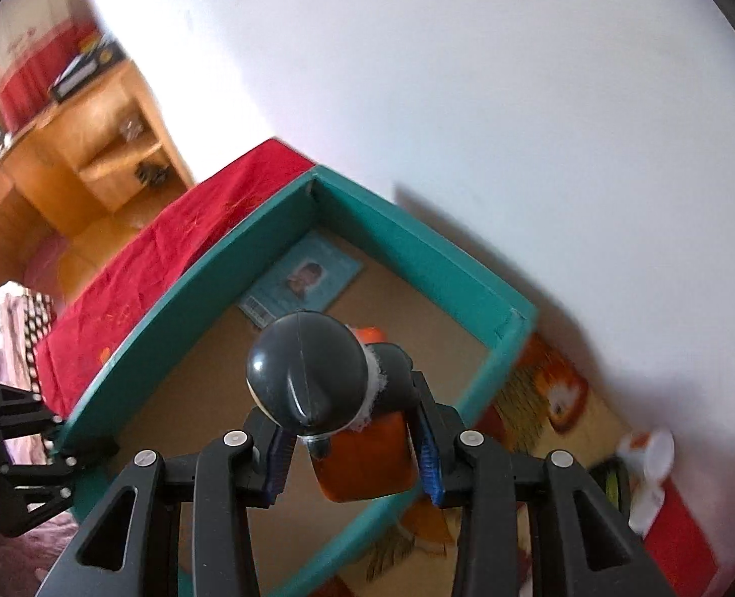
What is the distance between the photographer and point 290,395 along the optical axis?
2.65 inches

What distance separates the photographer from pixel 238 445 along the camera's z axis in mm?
73

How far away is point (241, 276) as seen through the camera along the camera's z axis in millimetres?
210

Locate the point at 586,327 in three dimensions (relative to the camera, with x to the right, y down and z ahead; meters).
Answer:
(0.148, 0.019, 0.171)

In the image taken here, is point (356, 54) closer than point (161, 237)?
Yes

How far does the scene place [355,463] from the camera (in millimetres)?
94

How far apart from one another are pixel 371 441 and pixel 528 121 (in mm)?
160

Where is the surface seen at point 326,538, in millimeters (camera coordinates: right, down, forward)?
(-24, 149, 149)

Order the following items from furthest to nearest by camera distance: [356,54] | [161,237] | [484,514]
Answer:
[161,237] > [356,54] > [484,514]

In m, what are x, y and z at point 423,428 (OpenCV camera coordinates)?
(0.017, 0.039, 0.086)

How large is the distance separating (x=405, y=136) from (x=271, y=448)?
0.636 feet

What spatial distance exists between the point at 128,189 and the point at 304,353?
1.583 metres

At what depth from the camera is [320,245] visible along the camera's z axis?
0.238m

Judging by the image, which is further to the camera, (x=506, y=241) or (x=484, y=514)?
(x=506, y=241)

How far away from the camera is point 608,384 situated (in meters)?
0.176

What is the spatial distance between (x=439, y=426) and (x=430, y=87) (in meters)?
0.172

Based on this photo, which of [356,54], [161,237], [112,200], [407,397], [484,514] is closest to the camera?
[484,514]

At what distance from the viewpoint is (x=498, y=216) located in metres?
0.178

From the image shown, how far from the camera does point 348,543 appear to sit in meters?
0.115

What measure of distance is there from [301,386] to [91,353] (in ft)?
0.878

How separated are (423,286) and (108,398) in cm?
24.1

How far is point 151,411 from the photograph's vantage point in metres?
0.182

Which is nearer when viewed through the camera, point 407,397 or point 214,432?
point 407,397
